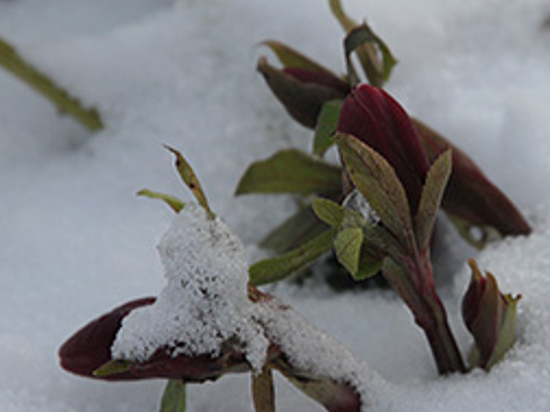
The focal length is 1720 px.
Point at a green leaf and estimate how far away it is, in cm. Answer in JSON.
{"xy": [291, 175], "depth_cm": 42.5}
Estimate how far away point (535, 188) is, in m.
0.465
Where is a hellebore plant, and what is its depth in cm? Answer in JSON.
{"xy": [324, 177], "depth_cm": 42.3}
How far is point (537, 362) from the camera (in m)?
0.403
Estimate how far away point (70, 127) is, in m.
0.520
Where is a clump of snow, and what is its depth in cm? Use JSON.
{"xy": [197, 297], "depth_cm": 36.8}
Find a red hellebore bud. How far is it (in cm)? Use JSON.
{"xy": [158, 365], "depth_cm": 36.5}
